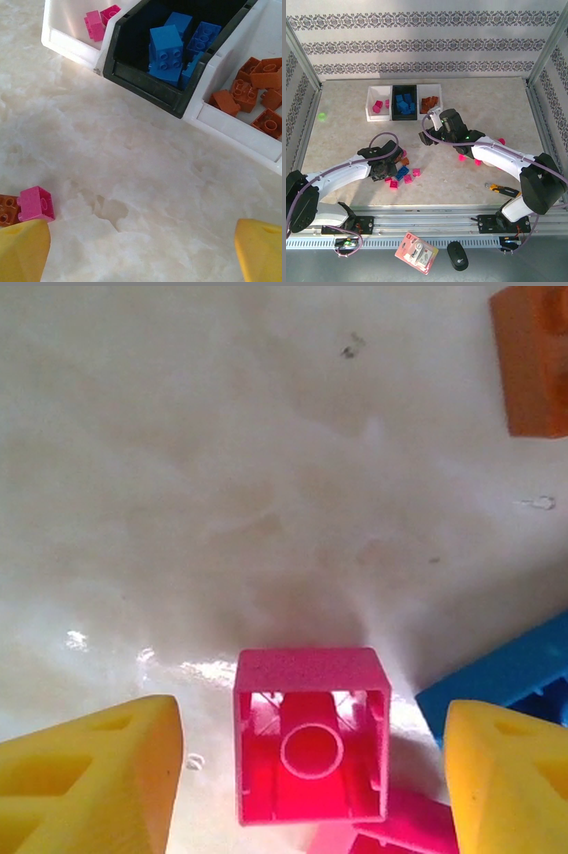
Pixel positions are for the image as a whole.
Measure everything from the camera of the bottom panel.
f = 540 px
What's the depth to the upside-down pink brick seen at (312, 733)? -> The scene depth at the upside-down pink brick seen at (312, 733) is 4.6 inches.
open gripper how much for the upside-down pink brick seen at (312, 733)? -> The upside-down pink brick seen at (312, 733) measures 1.2 inches across.
